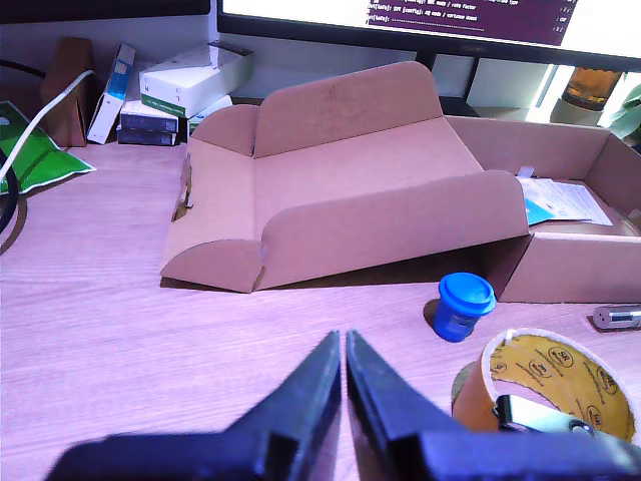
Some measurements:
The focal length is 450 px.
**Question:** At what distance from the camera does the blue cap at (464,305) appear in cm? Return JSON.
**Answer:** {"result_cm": 29.5}

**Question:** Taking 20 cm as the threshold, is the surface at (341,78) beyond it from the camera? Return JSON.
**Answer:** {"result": true}

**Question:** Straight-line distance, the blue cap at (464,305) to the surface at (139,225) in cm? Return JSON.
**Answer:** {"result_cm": 26.4}

